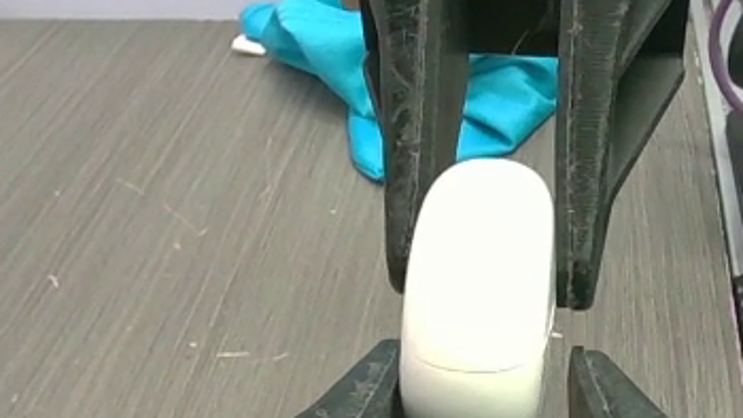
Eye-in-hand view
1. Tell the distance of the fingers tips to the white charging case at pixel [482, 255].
Roughly 39 mm.
